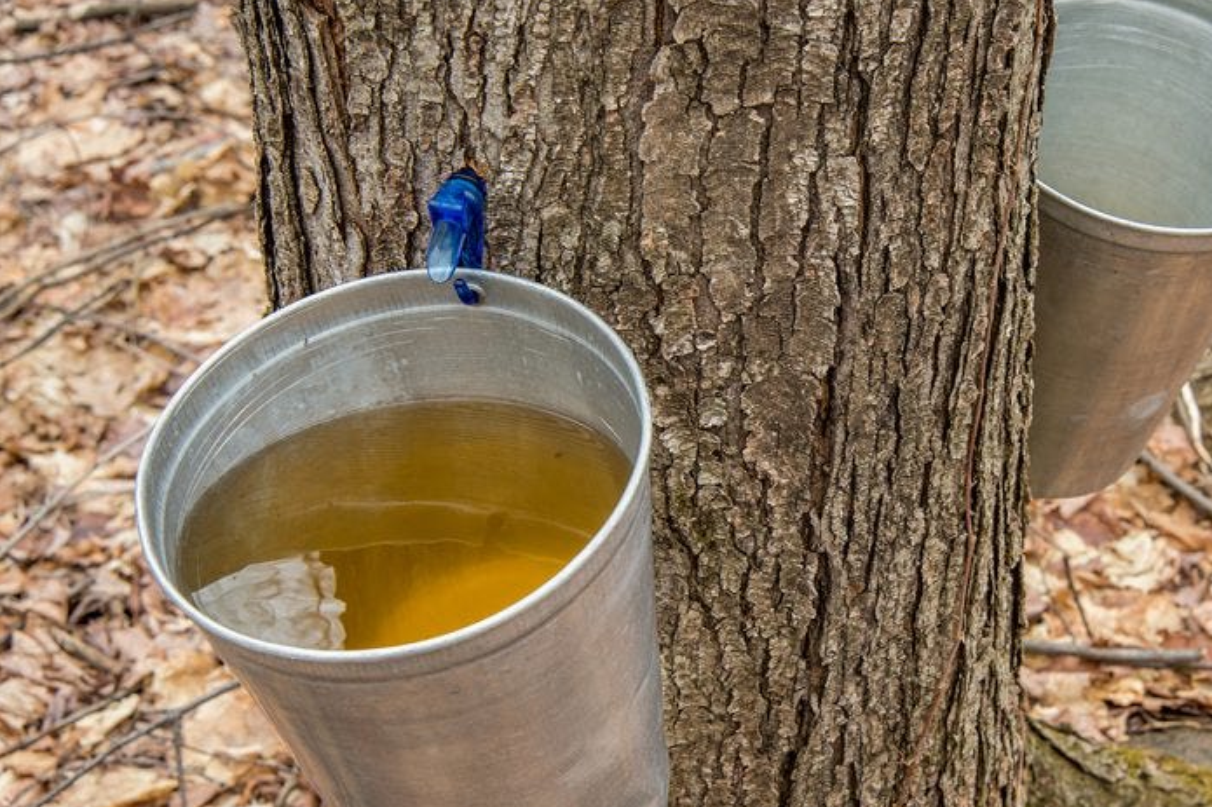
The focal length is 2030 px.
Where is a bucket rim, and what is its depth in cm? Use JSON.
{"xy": [475, 628], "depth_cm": 84.6}
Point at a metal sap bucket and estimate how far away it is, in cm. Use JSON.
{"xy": [499, 696], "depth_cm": 88.9}
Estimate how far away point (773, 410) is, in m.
1.076
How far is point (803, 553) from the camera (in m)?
1.131
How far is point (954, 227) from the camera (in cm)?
105.2
